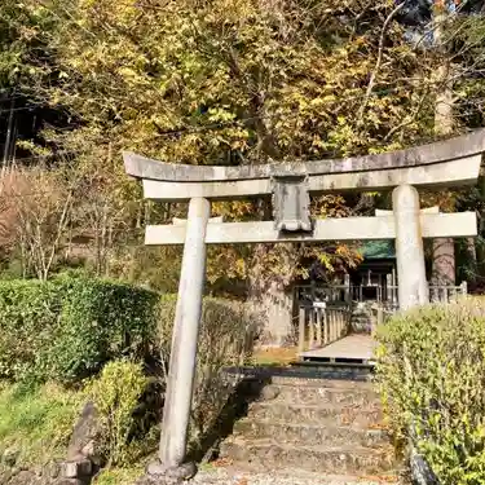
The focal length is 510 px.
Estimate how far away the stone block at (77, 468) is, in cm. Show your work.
Edges: (63, 471), (92, 466)
Real span ~ 32.6 cm
Apparent span = sqrt((92 - 63)**2 + (471 - 466)**2) = 29 px
Distance = focal length * real span / apparent span = 510 * 32.6 / 29 = 573.3 cm
